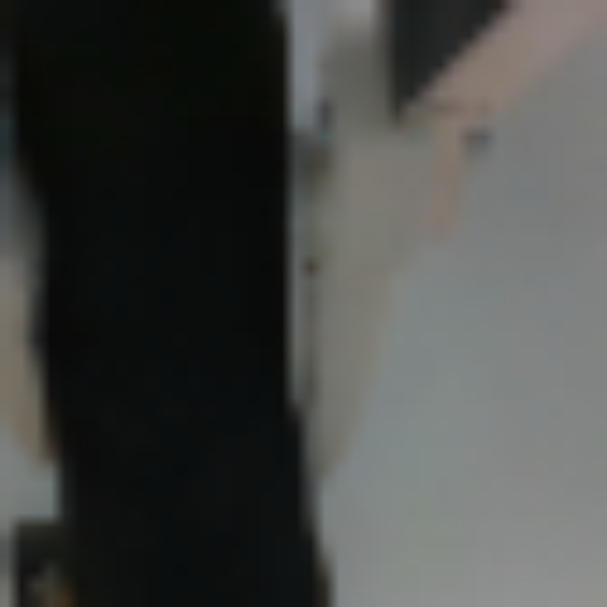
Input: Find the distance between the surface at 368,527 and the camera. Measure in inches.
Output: Approx. 9.9 in
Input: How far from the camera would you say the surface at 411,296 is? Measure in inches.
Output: Approx. 9.1 in
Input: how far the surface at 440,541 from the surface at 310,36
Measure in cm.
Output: Approx. 9.1 cm
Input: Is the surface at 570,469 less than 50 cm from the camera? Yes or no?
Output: Yes
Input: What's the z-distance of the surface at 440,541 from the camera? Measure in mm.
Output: Approx. 255 mm
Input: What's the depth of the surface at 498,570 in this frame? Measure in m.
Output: Approx. 0.260 m
